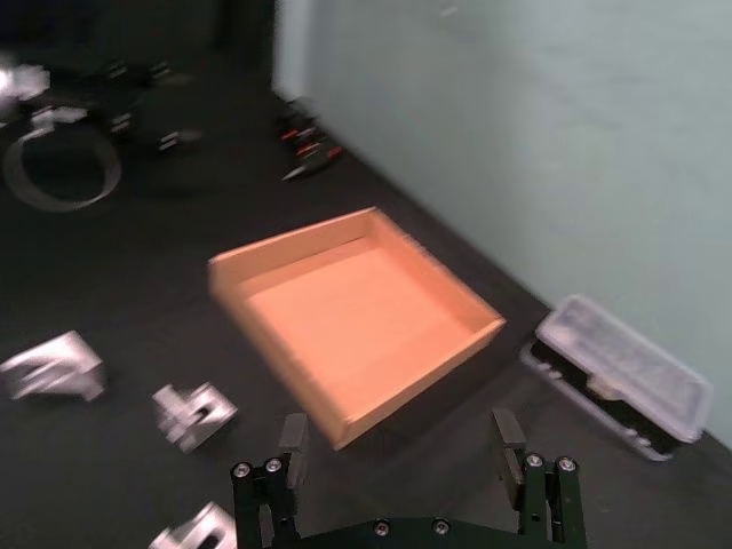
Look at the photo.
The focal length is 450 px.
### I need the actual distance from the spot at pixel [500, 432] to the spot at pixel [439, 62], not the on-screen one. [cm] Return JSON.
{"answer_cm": 85.7}

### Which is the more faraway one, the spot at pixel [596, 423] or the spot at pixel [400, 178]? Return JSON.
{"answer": "spot at pixel [400, 178]"}

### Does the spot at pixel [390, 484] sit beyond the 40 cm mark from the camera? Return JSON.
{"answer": false}

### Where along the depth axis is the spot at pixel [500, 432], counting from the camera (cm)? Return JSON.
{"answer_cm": 14.8}

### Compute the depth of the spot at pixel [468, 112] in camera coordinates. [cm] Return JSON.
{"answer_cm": 84.9}

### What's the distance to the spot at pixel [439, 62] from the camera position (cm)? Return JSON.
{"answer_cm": 86.3}

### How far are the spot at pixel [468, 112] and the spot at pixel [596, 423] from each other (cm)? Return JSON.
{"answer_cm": 61.6}

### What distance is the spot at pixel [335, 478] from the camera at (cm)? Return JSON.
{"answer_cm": 32.7}

